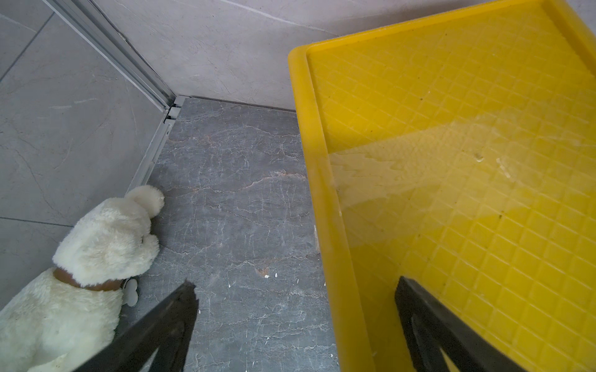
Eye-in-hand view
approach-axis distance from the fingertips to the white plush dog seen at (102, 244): 12.7 centimeters
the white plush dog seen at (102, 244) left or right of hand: left
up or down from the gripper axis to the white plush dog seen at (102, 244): down
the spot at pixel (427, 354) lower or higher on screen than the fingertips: lower
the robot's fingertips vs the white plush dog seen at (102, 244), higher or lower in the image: lower
